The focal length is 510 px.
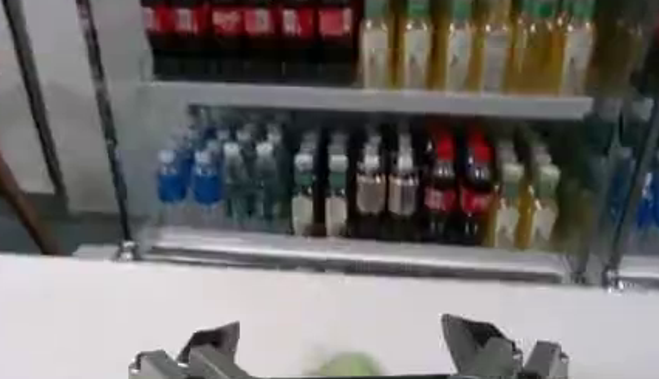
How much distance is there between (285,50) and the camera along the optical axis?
1.019 meters

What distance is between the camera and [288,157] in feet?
3.729

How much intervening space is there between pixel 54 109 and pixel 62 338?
171.7cm

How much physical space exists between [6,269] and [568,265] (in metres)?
0.999

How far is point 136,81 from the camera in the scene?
1082 millimetres

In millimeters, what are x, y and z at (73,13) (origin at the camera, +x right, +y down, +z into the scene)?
(-786, -538, 1604)

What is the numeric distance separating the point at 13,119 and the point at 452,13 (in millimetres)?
1557

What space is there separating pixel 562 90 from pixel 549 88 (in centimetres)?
2.2

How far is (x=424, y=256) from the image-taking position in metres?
1.066

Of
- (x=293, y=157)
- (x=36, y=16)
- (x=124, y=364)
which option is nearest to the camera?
(x=124, y=364)

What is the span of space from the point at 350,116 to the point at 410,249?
1.182 feet

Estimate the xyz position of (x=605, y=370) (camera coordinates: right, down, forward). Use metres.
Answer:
(0.140, 0.091, 0.251)

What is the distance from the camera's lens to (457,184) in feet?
3.502

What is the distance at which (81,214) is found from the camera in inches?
75.24

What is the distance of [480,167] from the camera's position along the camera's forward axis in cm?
103.0

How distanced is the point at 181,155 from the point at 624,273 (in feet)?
3.163

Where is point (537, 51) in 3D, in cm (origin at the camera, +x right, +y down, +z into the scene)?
(38.3, -25.2, 95.5)

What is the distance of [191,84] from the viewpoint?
1013 mm

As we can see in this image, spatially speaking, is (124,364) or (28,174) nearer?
(124,364)

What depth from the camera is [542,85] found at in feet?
3.203

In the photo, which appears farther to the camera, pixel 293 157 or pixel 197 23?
pixel 293 157

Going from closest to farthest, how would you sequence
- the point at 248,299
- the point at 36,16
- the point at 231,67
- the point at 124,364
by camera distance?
1. the point at 124,364
2. the point at 248,299
3. the point at 231,67
4. the point at 36,16

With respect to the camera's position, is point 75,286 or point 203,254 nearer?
point 75,286
